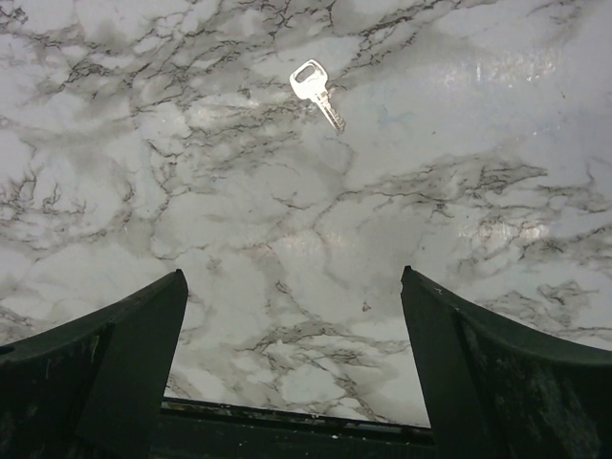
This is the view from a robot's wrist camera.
How far are the gripper fingertips from the silver key at (311, 88)?
(A) 0.081 meters
(B) 0.163 meters
(C) 0.115 meters
(D) 0.057 meters
B
